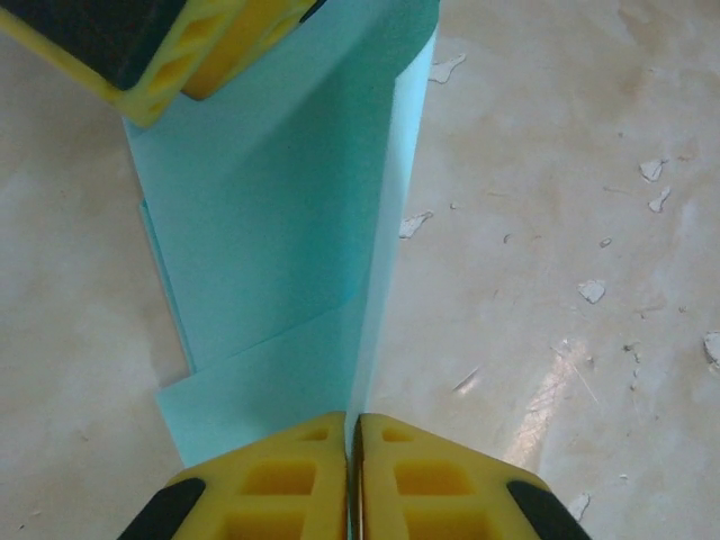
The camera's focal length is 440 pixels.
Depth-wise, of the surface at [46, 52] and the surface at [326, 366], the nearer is the surface at [46, 52].
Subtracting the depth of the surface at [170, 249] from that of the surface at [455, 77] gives 2.7 cm.
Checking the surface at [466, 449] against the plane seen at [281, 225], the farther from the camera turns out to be the plane seen at [281, 225].
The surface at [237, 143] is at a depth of 11.5 cm.
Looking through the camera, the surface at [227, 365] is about 10.3 cm away.
